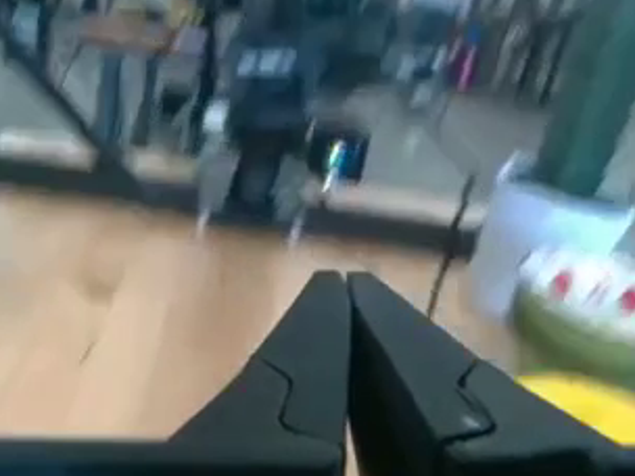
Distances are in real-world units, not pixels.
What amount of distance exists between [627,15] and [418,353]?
0.60 meters

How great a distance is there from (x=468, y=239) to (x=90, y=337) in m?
0.48

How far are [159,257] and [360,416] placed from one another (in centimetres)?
58.5

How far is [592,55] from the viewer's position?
61.3 centimetres

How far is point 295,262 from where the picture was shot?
69.9cm

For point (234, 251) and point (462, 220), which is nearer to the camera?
point (234, 251)

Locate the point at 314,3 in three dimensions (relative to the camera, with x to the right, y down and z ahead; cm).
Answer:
(-0.4, -20.0, 56.4)

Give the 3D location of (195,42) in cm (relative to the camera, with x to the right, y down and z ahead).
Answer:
(-37.7, -59.8, 202.0)

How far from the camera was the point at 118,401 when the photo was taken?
0.45 m

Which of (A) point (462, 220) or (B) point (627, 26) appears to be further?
(A) point (462, 220)

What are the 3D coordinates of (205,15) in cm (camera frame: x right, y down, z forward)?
(-36.1, -71.3, 211.1)

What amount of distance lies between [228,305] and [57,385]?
0.18 metres

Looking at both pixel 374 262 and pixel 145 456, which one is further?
pixel 374 262

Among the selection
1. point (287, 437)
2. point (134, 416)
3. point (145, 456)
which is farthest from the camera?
point (134, 416)

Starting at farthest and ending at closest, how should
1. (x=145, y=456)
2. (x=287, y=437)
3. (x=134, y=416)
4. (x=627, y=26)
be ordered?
(x=627, y=26), (x=134, y=416), (x=287, y=437), (x=145, y=456)

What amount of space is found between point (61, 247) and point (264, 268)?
19.6 cm

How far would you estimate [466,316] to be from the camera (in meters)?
0.67

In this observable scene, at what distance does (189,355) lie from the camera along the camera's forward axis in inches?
20.07

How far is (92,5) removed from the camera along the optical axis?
2.06 m

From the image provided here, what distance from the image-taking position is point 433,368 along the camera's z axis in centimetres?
7.3

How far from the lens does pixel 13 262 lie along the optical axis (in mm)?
588

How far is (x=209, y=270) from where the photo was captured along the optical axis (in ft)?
2.13

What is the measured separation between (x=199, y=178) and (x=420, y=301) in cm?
29.6
